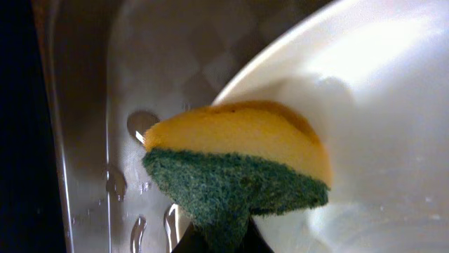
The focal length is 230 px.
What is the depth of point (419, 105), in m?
0.077
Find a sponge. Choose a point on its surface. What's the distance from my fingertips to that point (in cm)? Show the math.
Where the fingertips would meet: at (223, 207), depth ≈ 9.5 cm
Sponge: at (236, 159), depth ≈ 7.0 cm
Ahead = object depth − fingertip depth = 7.0 − 9.5 = -2.5 cm
Right of the fingertips ≈ 0.4 cm
Down from the fingertips ≈ -2.4 cm
Distance = √(ahead² + right² + down²) = √((-2.5)² + 0.4² + (-2.4)²) = 3.5 cm
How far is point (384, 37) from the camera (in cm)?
7.3
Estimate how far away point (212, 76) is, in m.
0.088
